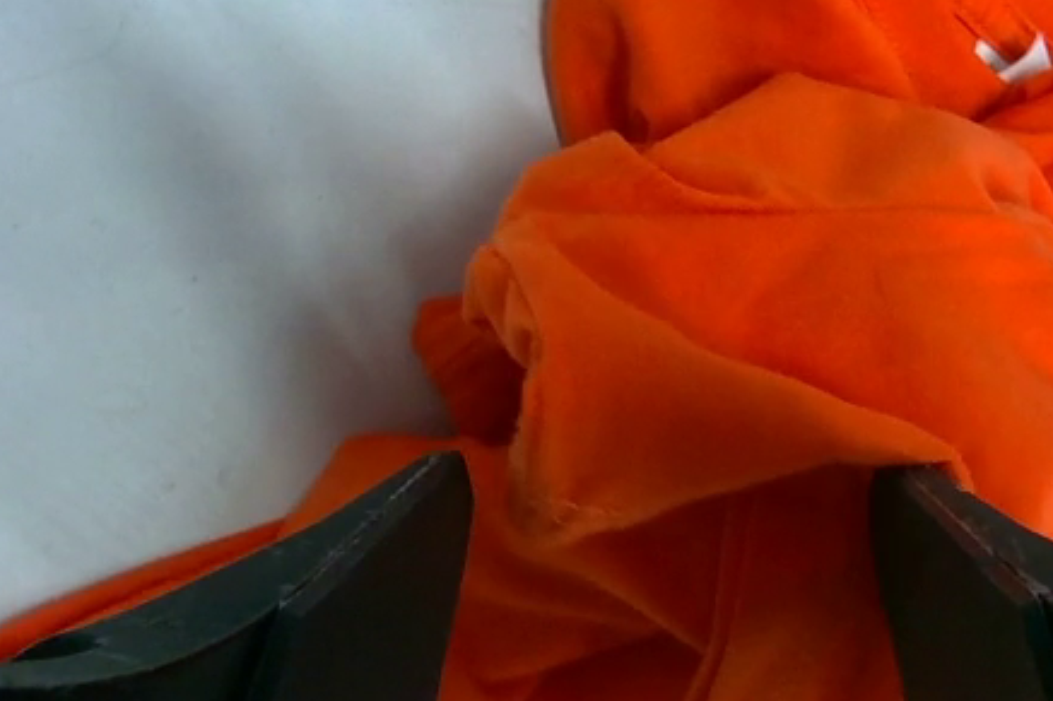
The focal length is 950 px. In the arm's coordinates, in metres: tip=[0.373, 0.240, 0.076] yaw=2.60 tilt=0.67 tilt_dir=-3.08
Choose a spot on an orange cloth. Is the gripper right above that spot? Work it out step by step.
Orange cloth: at (820, 254)
Spot straight below the gripper: (664, 468)
Error right in the picture ≈ 0.030 m
Error up in the picture ≈ 0.029 m
Picture right, in the arm's axes = (cos(yaw), sin(yaw)) = (cos(2.60), sin(2.60)) = (-0.857, 0.516)
Picture up, in the arm's axes = (-sin(yaw), cos(yaw)) = (-0.516, -0.857)
Move = error right · picture right + error up · picture up = 0.030 · (-0.857, 0.516) + 0.029 · (-0.516, -0.857) = (-0.041, -0.009) m
Target = tip + move = (0.373, 0.240) + (-0.041, -0.009) = (0.332, 0.231) m
Distance to move = √((-0.041)² + (-0.009)²) = 0.042 m
Lined up (within 0.02 m)? 0.042 ≥ 0.02, so no
